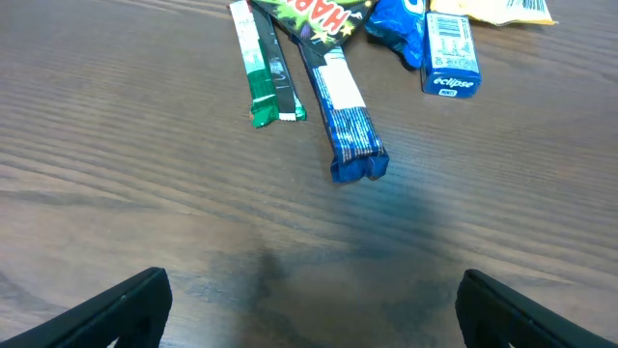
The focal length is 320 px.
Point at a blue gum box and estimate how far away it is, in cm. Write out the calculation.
Position in the image: (451, 56)
Endpoints: (423, 53), (477, 58)
Size in pixels = √((477 - 423)² + (58 - 53)²) = 54 px
True size ≈ 4.1 cm
Depth = focal length × true size / size in pixels = 320 × 4.1 / 54 = 24.3 cm
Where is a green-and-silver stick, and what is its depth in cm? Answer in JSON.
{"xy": [257, 72], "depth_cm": 22.4}
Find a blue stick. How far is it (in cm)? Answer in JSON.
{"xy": [345, 115], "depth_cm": 20.6}
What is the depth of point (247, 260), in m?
0.178
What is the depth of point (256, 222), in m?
0.189
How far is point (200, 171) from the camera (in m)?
0.203
